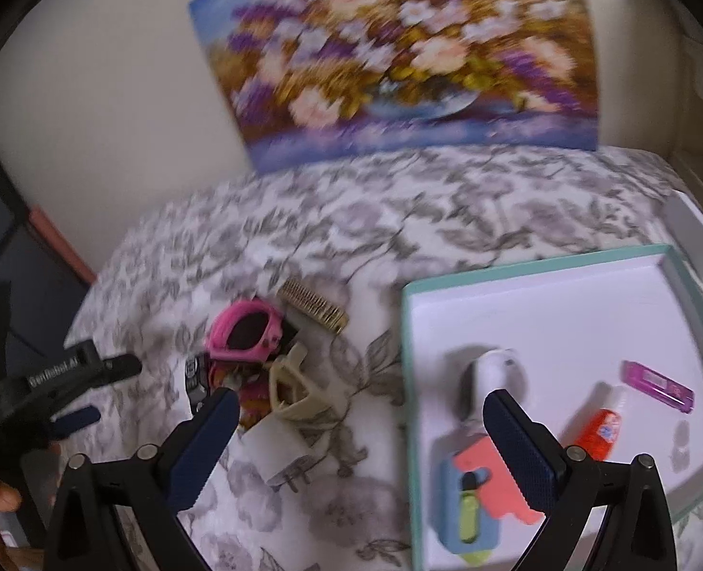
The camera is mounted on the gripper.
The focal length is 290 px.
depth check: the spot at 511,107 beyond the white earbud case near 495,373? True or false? true
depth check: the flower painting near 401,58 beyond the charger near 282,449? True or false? true
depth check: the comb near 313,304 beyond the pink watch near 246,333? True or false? true
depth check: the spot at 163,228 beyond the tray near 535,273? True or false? true
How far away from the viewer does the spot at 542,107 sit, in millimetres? About 291 millimetres from the camera.
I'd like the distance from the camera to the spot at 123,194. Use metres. Estimated at 0.633 metres.
